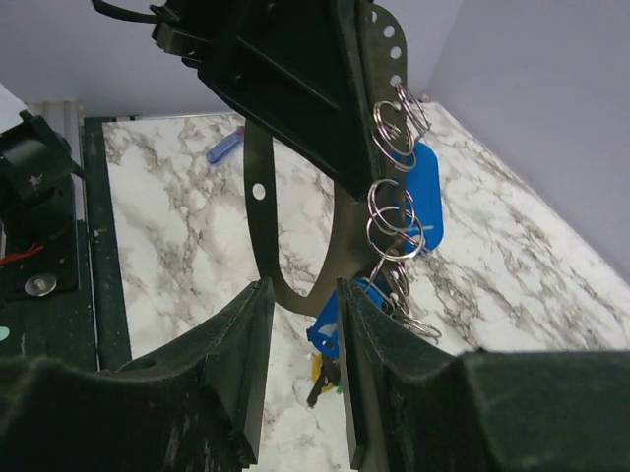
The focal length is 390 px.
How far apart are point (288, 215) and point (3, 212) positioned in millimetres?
332

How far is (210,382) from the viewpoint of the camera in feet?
0.237

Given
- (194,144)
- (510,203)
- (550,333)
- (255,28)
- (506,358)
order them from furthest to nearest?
(510,203) → (194,144) → (550,333) → (255,28) → (506,358)

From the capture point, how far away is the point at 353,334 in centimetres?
9.7

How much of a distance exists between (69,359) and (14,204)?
0.552ft

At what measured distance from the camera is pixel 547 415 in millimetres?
29

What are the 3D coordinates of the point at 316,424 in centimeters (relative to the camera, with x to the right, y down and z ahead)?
(-0.2, 18.5, 38.2)

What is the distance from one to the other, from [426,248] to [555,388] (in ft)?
0.449

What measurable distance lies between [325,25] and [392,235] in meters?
0.086

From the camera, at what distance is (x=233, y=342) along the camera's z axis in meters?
0.091

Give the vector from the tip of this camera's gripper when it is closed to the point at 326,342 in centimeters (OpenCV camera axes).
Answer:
(1.0, 2.8, 2.8)

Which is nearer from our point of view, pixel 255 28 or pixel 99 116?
pixel 255 28

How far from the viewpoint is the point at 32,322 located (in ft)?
1.297

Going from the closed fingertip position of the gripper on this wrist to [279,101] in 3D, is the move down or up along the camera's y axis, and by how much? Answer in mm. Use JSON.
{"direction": "up", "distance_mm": 76}

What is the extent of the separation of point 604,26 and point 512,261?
379 millimetres

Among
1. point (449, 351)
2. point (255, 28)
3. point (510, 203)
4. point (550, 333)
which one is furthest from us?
point (510, 203)

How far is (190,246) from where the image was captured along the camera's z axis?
19.63 inches

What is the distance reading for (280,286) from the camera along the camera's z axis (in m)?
0.198

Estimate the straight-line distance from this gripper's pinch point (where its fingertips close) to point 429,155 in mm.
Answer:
73

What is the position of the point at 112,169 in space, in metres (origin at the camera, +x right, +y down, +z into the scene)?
(-0.303, -0.102, 0.565)

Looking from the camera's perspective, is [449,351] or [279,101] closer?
[279,101]

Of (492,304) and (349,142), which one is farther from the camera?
(492,304)

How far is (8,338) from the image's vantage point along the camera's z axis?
1.246 ft

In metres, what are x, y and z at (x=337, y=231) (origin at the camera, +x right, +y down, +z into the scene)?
(0.009, -0.003, 0.177)

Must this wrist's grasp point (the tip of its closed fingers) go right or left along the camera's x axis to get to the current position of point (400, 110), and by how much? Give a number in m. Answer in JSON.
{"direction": "right", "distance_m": 0.039}

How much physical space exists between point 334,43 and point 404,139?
4.5 centimetres

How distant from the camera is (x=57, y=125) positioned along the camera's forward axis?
607mm
